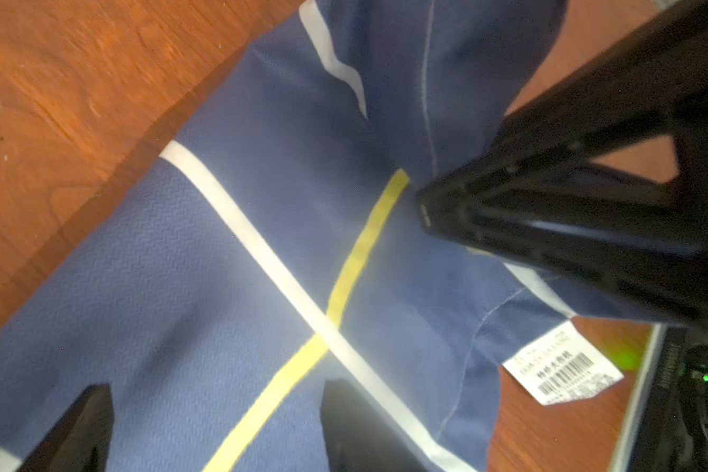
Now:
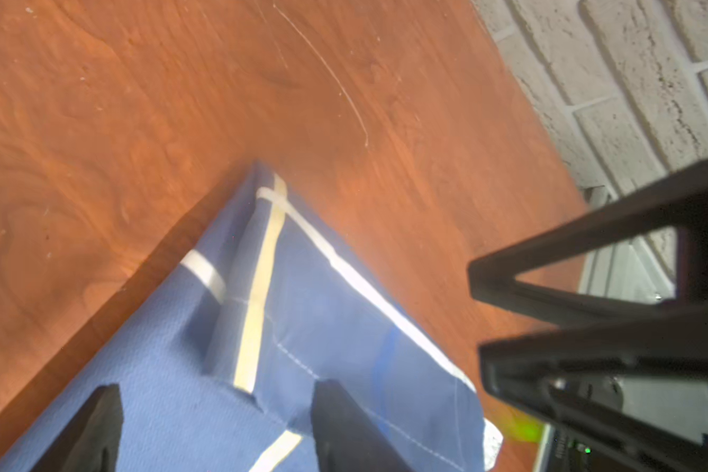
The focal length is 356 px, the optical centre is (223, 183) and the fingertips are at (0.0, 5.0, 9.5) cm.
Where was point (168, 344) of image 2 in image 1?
[143, 243]
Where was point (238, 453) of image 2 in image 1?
[246, 373]
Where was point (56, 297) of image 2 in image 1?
[18, 204]
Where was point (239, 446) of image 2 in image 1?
[247, 366]
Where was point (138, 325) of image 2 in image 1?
[111, 226]
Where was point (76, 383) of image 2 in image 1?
[42, 292]
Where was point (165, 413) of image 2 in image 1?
[150, 326]
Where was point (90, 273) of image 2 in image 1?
[57, 176]
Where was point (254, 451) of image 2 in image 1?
[266, 370]
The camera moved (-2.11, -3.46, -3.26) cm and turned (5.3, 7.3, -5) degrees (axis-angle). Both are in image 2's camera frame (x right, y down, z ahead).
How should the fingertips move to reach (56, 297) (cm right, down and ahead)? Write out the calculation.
Same point in image 1: (18, 204)
Lens distortion: small
Without the rotation = (18, 204) rotated by (-5.3, -7.3, 5) degrees = (-52, 219)
Shift in x = -52 - 56 = -108 px
Pixels from centre = -52 - 223 = -275 px
Depth = (focal length * move right - pixels from centre * move ahead) / shift = (356 * (-2.11) - (-275) * (-3.26)) / (-108) = (-751.16 - 896.5) / (-108) = -1647.66 / (-108) = 15.3 cm
Right of the camera ≈ -7.2 cm
Down from the camera ≈ 4.6 cm
Offset = (right, down, depth) - fingertips = (-7.2, 4.6, 15.3) - (0.0, 5.0, 9.5) = (-7.2, -0.4, 5.8) cm
Would closing now pinch that exact spot? no
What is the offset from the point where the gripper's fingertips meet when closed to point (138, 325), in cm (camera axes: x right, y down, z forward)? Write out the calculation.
Same point in image 1: (111, 226)
Lens distortion: small
Without the rotation = (111, 226) rotated by (-5.3, -7.3, 5) degrees = (52, 250)
Shift in x = 52 - 138 = -86 px
Pixels from centre = 52 - 223 = -171 px
Depth = (focal length * move right - pixels from centre * move ahead) / shift = (356 * (-2.11) - (-171) * (-3.26)) / (-86) = (-751.16 - 557.46) / (-86) = -1308.62 / (-86) = 15.2 cm
Right of the camera ≈ -3.6 cm
Down from the camera ≈ 5.7 cm
Offset = (right, down, depth) - fingertips = (-3.6, 5.7, 15.2) - (0.0, 5.0, 9.5) = (-3.6, 0.7, 5.7) cm
Would closing now pinch that exact spot? no
